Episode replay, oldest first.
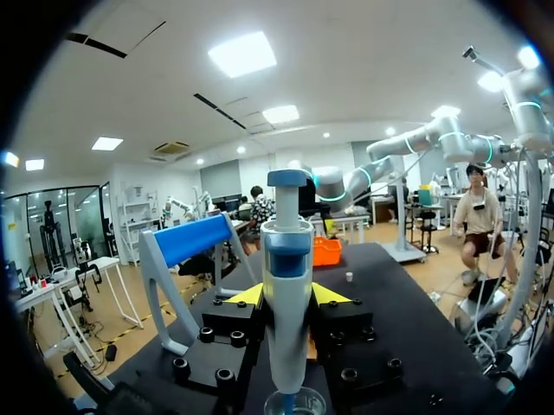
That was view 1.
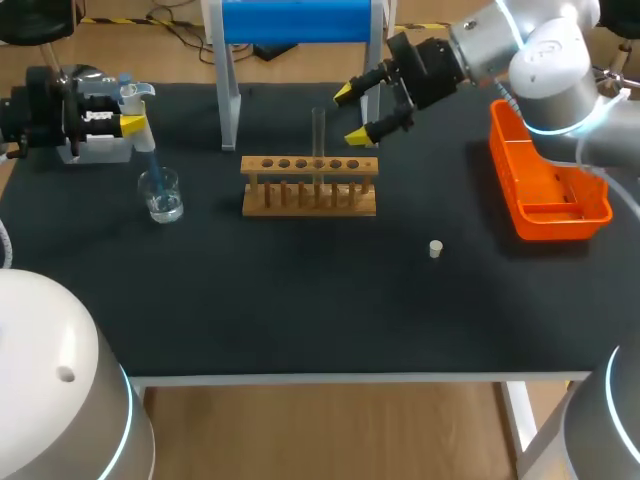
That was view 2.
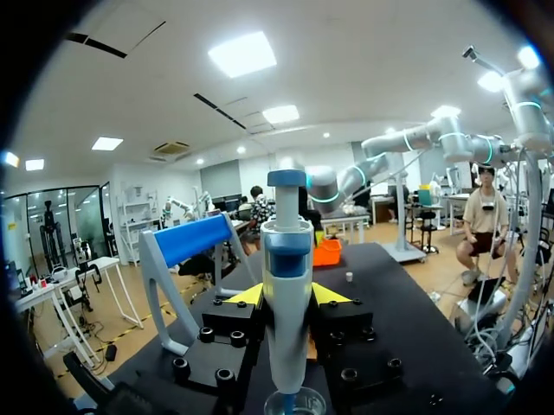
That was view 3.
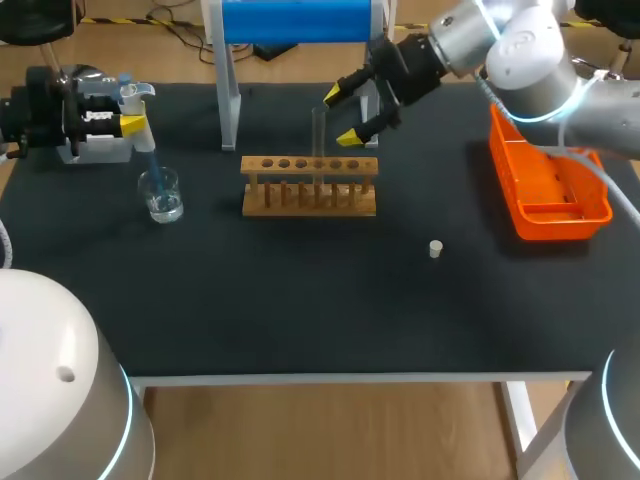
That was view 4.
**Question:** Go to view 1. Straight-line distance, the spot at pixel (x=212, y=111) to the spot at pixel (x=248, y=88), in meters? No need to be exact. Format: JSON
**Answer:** {"value_m": 0.8}

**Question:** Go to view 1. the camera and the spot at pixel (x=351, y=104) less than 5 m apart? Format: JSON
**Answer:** {"value": true}

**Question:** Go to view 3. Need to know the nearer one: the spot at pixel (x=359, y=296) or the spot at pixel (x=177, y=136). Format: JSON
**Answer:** {"value": "spot at pixel (x=359, y=296)"}

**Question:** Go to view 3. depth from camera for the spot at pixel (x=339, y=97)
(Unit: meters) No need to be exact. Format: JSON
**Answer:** {"value_m": 2.6}

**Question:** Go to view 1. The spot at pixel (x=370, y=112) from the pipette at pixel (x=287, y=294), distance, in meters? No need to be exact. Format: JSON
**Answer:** {"value_m": 4.2}

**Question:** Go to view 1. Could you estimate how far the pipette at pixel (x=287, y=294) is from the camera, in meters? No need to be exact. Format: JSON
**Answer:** {"value_m": 0.1}

